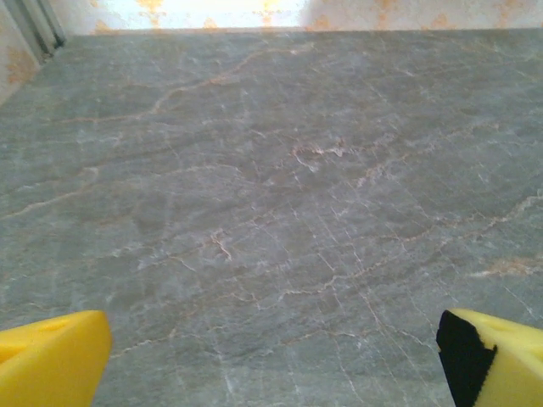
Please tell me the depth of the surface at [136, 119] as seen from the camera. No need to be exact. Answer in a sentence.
The depth is 28 centimetres.
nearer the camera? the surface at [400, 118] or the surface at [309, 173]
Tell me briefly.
The surface at [309, 173], I think.
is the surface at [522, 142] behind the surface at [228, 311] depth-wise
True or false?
True.
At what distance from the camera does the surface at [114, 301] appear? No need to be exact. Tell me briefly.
About 17 centimetres.
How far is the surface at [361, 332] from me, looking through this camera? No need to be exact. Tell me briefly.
15 centimetres, roughly.
